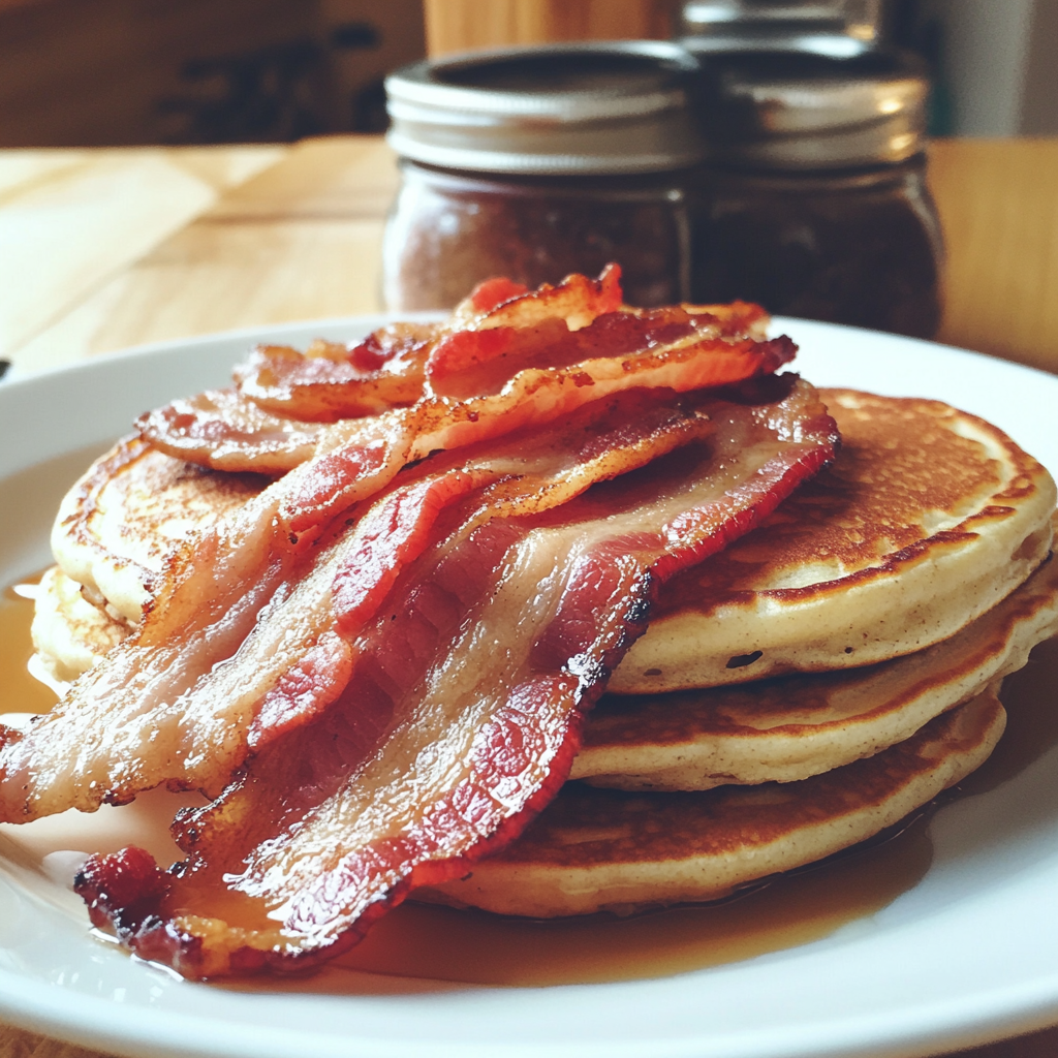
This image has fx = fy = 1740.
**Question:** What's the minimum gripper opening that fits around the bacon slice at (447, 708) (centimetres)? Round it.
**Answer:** 4

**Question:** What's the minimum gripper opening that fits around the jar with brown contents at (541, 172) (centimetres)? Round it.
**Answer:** 8

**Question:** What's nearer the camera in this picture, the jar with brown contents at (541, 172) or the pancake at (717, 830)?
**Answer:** pancake

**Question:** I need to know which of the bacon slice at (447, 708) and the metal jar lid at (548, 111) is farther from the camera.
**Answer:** metal jar lid

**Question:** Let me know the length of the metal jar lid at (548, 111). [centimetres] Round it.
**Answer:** 8

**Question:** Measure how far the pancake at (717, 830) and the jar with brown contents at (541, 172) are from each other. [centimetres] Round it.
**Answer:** 21

